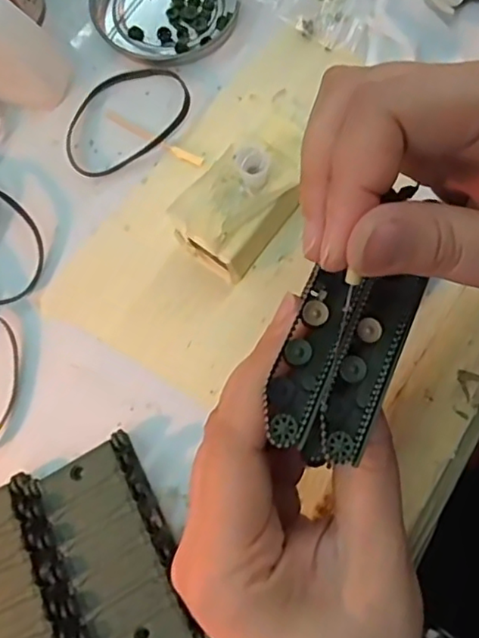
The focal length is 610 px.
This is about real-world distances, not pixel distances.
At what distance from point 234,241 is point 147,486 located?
0.109 meters

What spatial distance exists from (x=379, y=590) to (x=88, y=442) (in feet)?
0.481

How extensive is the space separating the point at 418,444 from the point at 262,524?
111 mm

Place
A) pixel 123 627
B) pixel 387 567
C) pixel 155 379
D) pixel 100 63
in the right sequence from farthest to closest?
pixel 100 63, pixel 155 379, pixel 123 627, pixel 387 567

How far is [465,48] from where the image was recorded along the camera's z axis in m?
0.302

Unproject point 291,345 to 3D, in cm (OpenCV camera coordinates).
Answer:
(1.6, 0.7, 18.6)

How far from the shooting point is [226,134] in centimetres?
30.8

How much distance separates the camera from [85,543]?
0.266m

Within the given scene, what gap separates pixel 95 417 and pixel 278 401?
0.132 meters

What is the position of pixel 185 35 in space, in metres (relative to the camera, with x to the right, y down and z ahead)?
(-0.030, -0.156, 0.323)

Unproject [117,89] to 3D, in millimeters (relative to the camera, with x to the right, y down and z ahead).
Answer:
(-64, -122, 321)

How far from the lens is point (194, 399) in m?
0.285

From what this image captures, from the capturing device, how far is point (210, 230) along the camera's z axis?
261 mm

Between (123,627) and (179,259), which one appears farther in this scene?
(179,259)

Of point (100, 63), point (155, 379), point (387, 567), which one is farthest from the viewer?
point (100, 63)

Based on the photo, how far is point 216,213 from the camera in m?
0.264

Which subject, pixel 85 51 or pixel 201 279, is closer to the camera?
pixel 201 279

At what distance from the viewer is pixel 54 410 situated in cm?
29.4

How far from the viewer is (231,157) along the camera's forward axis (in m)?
0.272

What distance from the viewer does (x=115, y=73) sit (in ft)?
1.052

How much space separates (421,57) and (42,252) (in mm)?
214

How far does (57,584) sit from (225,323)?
120mm

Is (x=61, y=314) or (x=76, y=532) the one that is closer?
(x=76, y=532)
